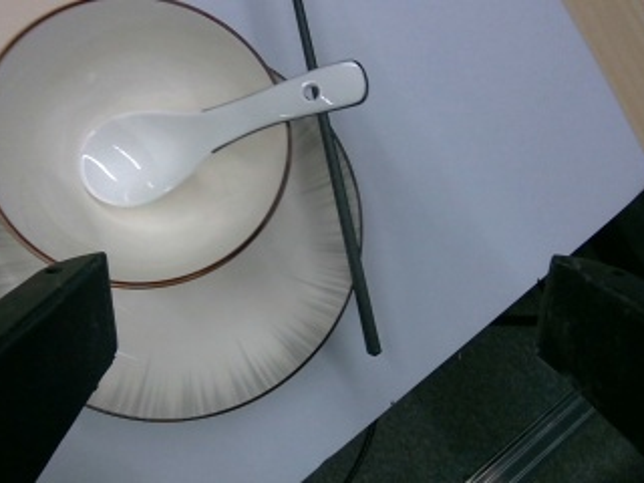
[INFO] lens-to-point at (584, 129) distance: 30 cm.
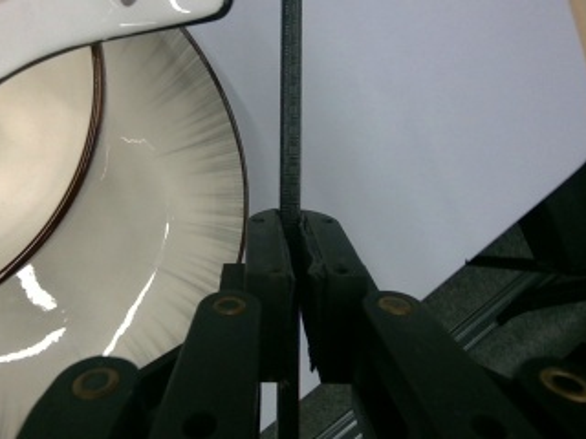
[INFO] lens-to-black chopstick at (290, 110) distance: 9 cm.
